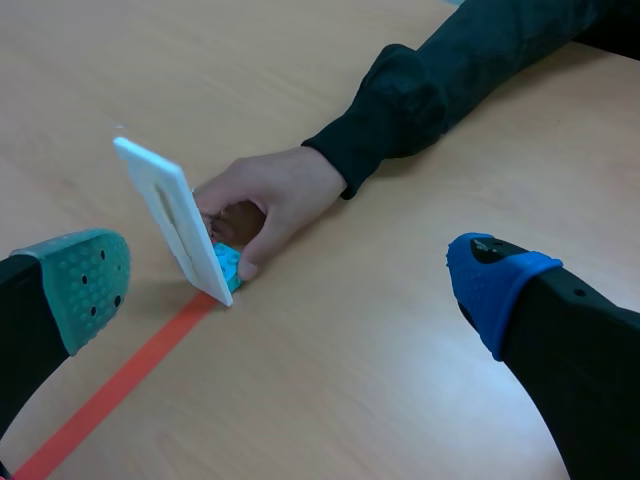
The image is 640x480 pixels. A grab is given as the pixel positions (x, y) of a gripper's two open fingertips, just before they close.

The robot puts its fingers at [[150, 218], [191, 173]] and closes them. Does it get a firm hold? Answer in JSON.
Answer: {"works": true}

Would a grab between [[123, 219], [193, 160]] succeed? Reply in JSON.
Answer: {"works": true}

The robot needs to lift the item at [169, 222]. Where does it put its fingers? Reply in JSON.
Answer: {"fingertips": [[134, 216], [188, 165]]}

